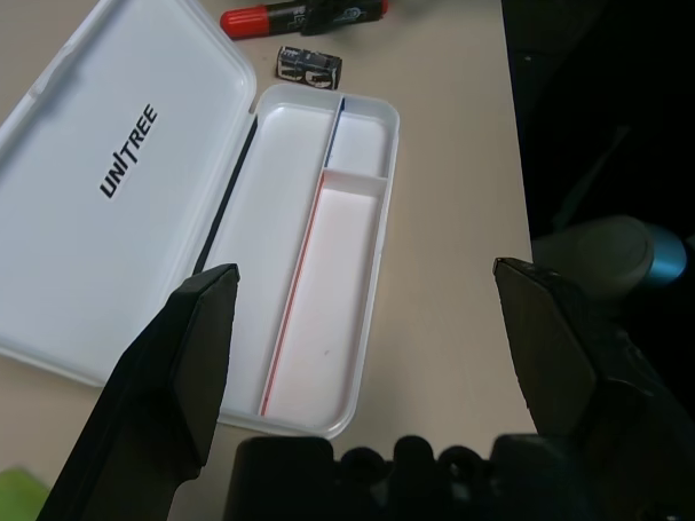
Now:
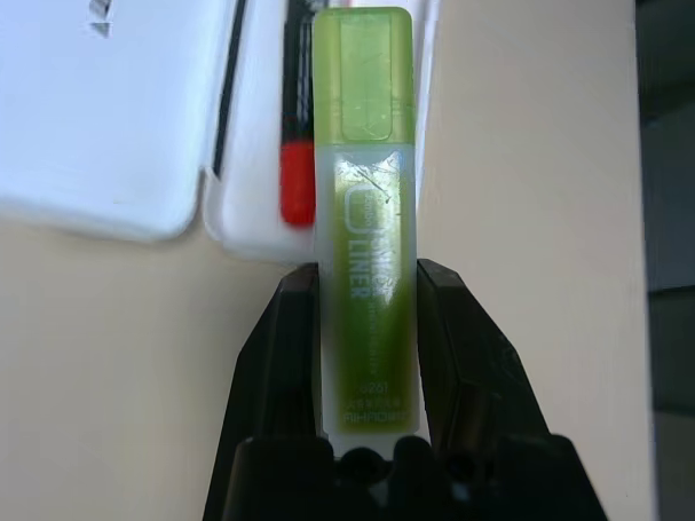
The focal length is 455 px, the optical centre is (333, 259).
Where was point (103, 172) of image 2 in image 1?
[68, 334]
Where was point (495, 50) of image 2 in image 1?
[426, 268]
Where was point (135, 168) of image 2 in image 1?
[99, 333]
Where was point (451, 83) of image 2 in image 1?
[392, 289]
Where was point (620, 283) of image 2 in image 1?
hidden
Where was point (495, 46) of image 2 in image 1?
[426, 264]
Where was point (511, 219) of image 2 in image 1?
[442, 413]
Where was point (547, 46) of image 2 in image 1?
[467, 270]
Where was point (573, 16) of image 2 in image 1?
[484, 250]
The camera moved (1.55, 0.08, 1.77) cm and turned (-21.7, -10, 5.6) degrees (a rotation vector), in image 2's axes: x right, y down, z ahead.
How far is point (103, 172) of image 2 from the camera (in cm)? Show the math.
In image 1: (68, 334)
Lens distortion: small
Without the rotation = (68, 334) rotated by (21.7, 10, -5.6) degrees = (165, 180)
Shift in x = 165 − 103 = 62 px
Pixels from centre = 165 − 333 = -168 px
Depth = (focal length × move right − pixels from centre × move ahead) ÷ shift = (455 × 1.55 − (-168) × 1.77) ÷ 62 = (705.25 − (-297.36)) ÷ 62 = 1002.61 ÷ 62 = 16.2 cm
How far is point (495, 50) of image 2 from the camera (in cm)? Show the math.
In image 1: (426, 268)
Lens distortion: small
Without the rotation = (426, 268) rotated by (21.7, 10, -5.6) degrees = (515, 68)
Shift in x = 515 − 495 = 20 px
Pixels from centre = 515 − 333 = 182 px
Depth = (focal length × move right − pixels from centre × move ahead) ÷ shift = (455 × 1.55 − 182 × 1.77) ÷ 20 = (705.25 − 322.14) ÷ 20 = 383.11 ÷ 20 = 19.2 cm
